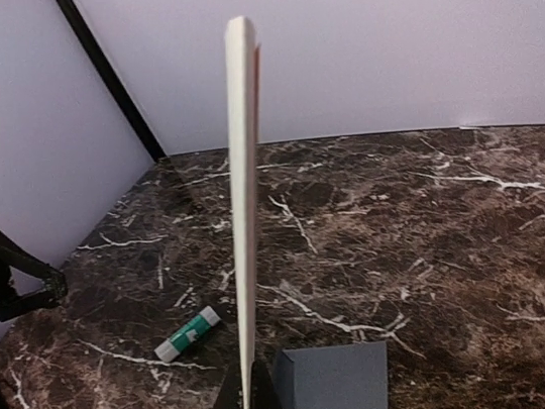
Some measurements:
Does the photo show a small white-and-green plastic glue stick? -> yep
